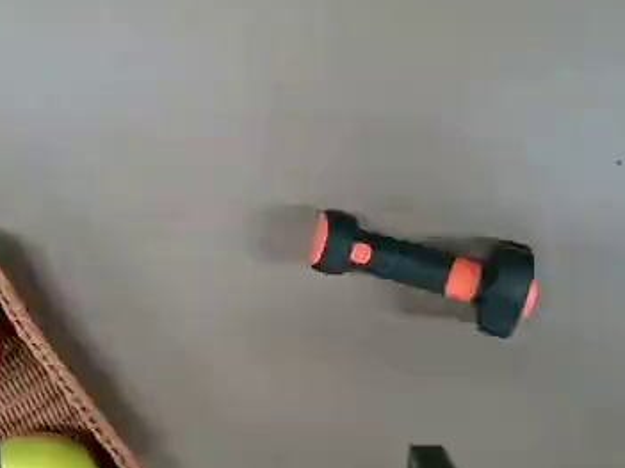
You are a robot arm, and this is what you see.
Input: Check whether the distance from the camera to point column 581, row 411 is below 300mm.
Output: no
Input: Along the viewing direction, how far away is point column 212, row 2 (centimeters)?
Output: 54.9cm
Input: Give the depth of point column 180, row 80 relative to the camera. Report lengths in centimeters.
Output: 55.5cm
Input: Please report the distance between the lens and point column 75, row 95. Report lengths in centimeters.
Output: 54.8cm
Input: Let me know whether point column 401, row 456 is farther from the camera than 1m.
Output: no
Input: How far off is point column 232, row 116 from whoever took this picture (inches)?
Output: 22.2in
